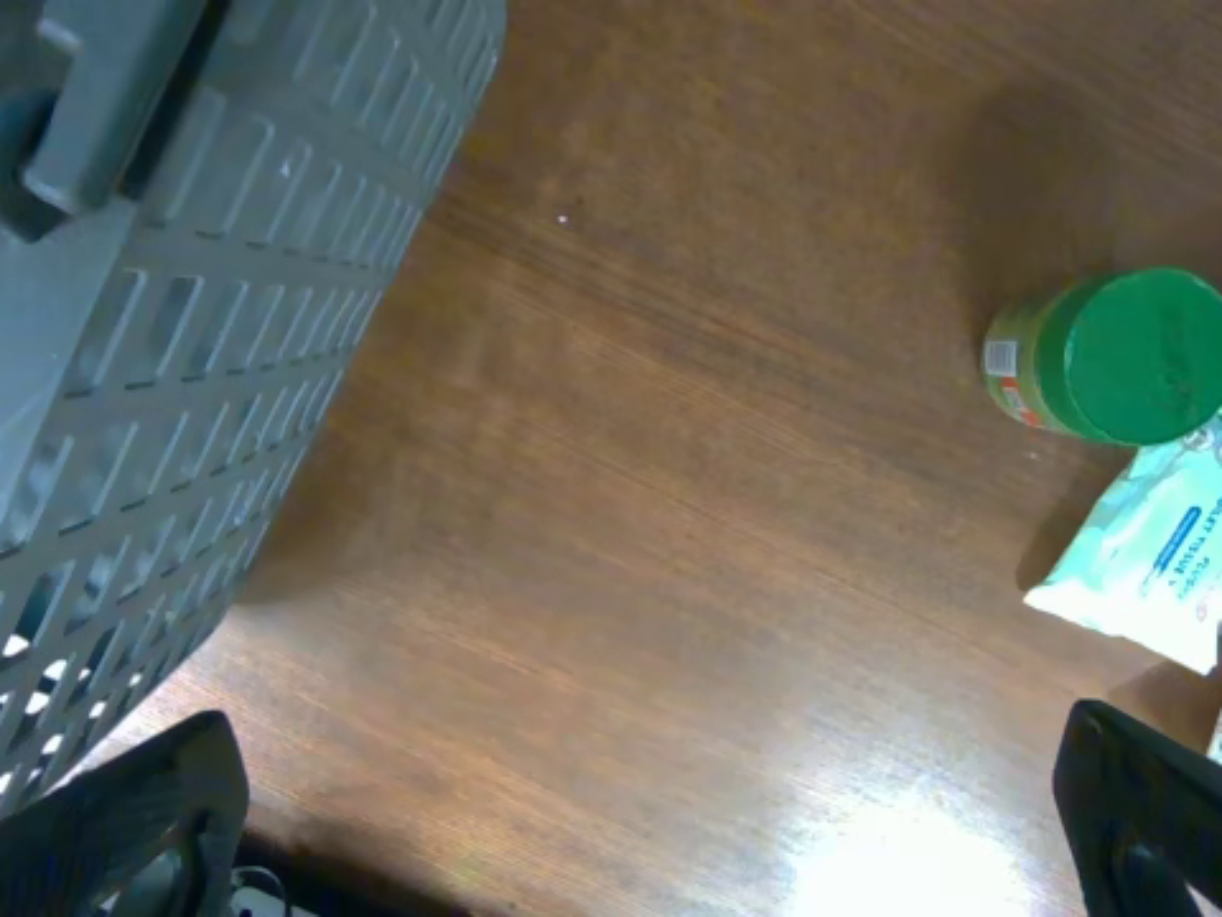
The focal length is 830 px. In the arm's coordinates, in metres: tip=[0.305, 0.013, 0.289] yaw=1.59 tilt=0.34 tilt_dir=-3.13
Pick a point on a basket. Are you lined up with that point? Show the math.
Basket: at (120, 383)
Where the gripper would land: (654, 461)
Error right in the image ≈ -0.109 m
Error up in the image ≈ 0.040 m
Image right, in the arm's axes = (cos(yaw), sin(yaw)) = (cos(1.59), sin(1.59)) = (-0.019, 1.000)
Image up, in the arm's axes = (-sin(yaw), cos(yaw)) = (-1.000, -0.019)
Move = error right × image right + error up × image up = -0.109 × (-0.019, 1.000) + 0.040 × (-1.000, -0.019) = (-0.038, -0.110) m
Goal = tip + move = (0.305, 0.013) + (-0.038, -0.110) = (0.267, -0.097) m
Length of the move = √((-0.038)² + (-0.110)²) = 0.116 m
Lined up (within 0.02 m)? 0.116 ≥ 0.02, so no
